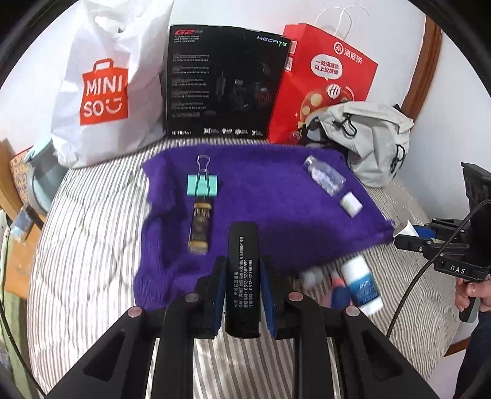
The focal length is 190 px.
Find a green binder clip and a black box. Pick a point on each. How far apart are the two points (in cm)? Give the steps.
Green binder clip: at (202, 184), depth ≈ 25.5 cm
Black box: at (224, 72), depth ≈ 26.0 cm
Gap in the image plane ≈ 20.7 cm
Depth gap = 26.0 - 25.5 = 0.5 cm
Distance = √(gap in the image plane² + depth gap²) = √(20.7² + 0.5²) = 20.7 cm
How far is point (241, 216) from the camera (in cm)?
24.7
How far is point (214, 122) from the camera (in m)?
0.34
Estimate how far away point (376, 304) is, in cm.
16.0
